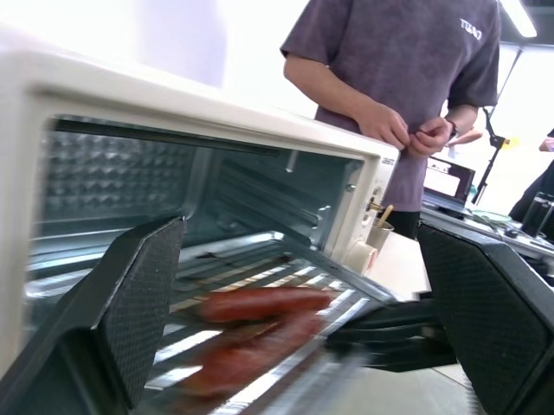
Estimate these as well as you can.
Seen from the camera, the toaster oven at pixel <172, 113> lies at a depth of 15.1 centimetres.
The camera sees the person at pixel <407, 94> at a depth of 77.4 centimetres.
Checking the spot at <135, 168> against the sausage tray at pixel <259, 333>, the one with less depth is the sausage tray at pixel <259, 333>.
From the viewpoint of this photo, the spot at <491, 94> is 87.5 centimetres away.
